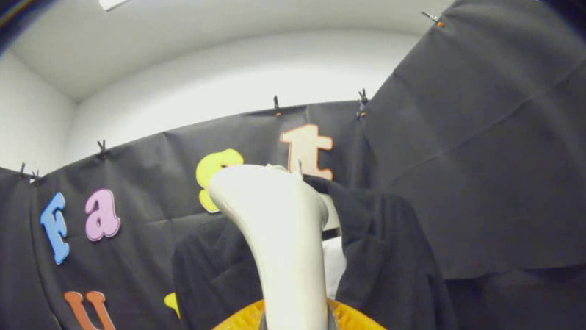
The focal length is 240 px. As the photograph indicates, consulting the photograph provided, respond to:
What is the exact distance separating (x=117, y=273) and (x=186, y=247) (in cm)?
68.4

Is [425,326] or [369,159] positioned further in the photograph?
[369,159]

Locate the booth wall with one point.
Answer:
[523, 158]

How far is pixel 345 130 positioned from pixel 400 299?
0.87 meters

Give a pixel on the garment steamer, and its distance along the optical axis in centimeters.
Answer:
(285, 268), 10.4 centimeters

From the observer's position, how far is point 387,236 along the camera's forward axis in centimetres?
30.6

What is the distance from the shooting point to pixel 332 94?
1.16m

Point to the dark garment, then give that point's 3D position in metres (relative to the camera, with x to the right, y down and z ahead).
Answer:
[391,261], at (0.140, 0.150, 0.285)

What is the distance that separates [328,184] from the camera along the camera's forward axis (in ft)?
1.22

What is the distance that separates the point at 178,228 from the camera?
743mm

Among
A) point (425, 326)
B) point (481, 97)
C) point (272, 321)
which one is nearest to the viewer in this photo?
point (272, 321)

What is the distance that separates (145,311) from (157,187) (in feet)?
1.83

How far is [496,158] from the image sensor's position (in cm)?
37.7

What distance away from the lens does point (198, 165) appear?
0.86m

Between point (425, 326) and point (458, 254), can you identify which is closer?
point (425, 326)

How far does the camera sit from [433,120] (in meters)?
0.57

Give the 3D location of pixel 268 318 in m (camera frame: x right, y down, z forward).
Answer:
(-0.013, 0.083, 0.090)

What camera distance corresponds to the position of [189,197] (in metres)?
0.80

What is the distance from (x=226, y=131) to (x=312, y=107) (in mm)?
407

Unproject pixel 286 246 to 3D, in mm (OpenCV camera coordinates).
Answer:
(-3, 46, 110)
